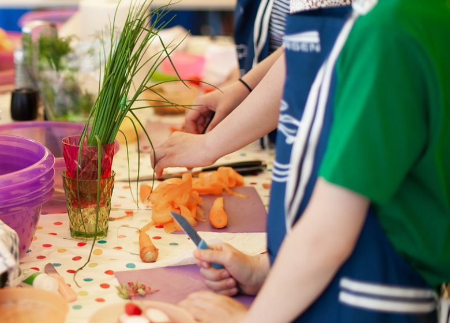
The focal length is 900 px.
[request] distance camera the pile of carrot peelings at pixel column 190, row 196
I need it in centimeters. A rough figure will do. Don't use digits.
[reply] one hundred fifty-four centimetres
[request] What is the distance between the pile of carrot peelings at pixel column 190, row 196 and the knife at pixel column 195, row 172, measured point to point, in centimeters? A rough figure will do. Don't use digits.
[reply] seventeen centimetres
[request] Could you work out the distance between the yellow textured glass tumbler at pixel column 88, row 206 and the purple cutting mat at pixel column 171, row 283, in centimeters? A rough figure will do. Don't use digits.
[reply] twenty centimetres
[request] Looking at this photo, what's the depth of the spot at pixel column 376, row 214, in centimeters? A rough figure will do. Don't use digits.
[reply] one hundred ten centimetres
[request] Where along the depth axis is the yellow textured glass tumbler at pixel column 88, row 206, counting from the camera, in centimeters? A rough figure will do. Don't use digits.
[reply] one hundred forty centimetres
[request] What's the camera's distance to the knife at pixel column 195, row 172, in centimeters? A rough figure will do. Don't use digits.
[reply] one hundred seventy centimetres
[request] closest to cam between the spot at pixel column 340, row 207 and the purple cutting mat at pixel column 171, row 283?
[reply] the spot at pixel column 340, row 207
